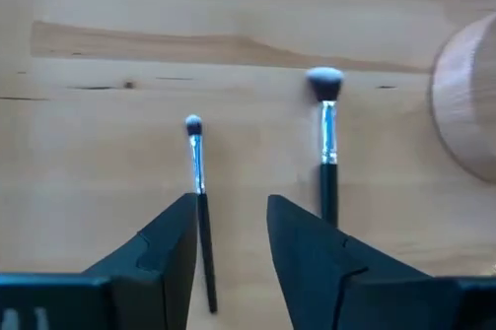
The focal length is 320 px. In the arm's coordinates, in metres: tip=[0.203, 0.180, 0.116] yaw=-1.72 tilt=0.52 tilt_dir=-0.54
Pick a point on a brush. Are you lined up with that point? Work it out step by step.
Brush: at (192, 121)
Where the gripper would land: (189, 204)
Error right in the image ≈ 0.001 m
Error up in the image ≈ 0.059 m
Image right, in the arm's axes = (cos(yaw), sin(yaw)) = (cos(-1.72), sin(-1.72)) = (-0.149, -0.989)
Image up, in the arm's axes = (-sin(yaw), cos(yaw)) = (0.989, -0.149)
Move = error right · image right + error up · image up = 0.001 · (-0.149, -0.989) + 0.059 · (0.989, -0.149) = (0.058, -0.010) m
New position = tip + move = (0.203, 0.180) + (0.058, -0.010) = (0.261, 0.170) m
Length of the move = √(0.058² + (-0.010)²) = 0.059 m
Lined up (within 0.02 m)? 0.059 ≥ 0.02, so no
